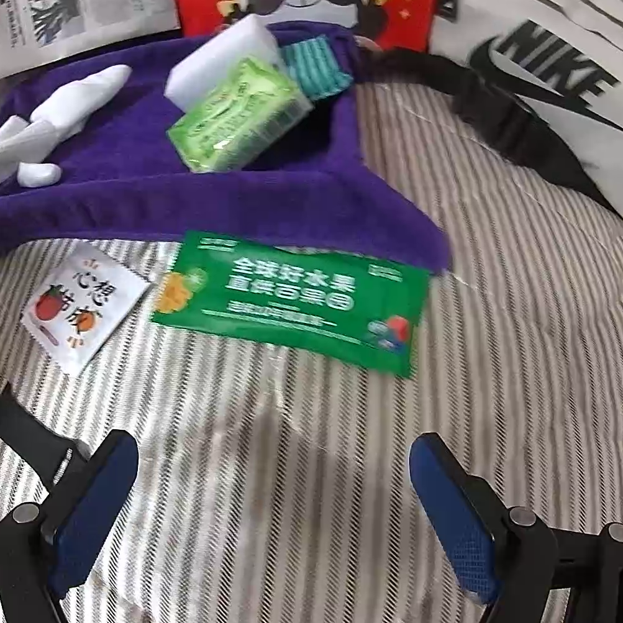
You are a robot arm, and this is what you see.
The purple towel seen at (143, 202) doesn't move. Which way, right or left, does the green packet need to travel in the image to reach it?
left
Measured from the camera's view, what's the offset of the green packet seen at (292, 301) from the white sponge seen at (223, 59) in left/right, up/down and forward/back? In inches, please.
1.7 inches right, 6.6 inches down, 1.3 inches back
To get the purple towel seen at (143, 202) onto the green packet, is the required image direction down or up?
down
